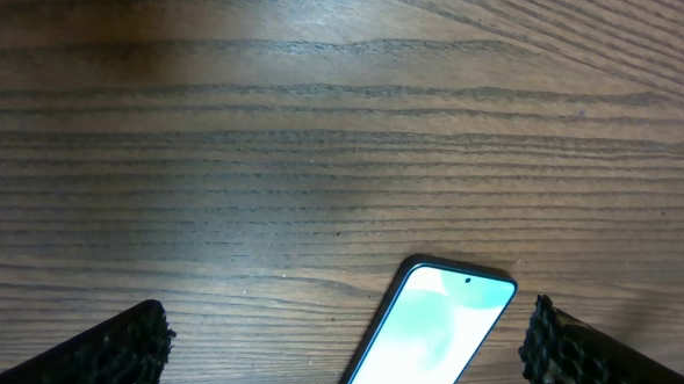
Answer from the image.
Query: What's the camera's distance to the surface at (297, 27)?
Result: Approximately 13.2 centimeters.
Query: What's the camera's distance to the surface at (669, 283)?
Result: Approximately 27.0 centimeters.
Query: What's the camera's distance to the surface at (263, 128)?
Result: Approximately 14.5 centimeters.
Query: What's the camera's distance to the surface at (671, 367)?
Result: Approximately 33.6 centimeters.
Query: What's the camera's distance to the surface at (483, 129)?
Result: Approximately 17.0 centimeters.
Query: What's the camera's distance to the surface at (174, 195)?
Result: Approximately 14.9 centimeters.
